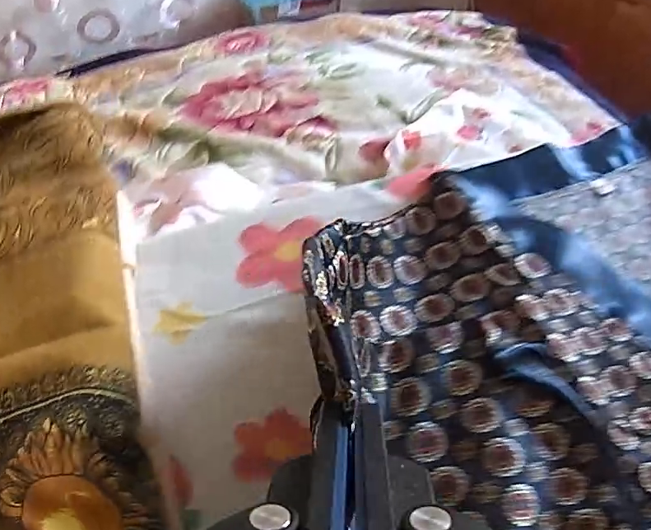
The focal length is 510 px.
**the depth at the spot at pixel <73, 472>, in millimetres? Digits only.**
128

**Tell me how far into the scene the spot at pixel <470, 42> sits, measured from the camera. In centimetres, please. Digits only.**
115.5

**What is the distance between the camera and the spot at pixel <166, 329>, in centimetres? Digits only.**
22.4

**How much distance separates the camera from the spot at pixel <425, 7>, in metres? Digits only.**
1.946

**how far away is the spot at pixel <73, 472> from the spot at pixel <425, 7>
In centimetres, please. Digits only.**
221.3

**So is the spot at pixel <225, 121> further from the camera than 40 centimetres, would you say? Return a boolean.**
true

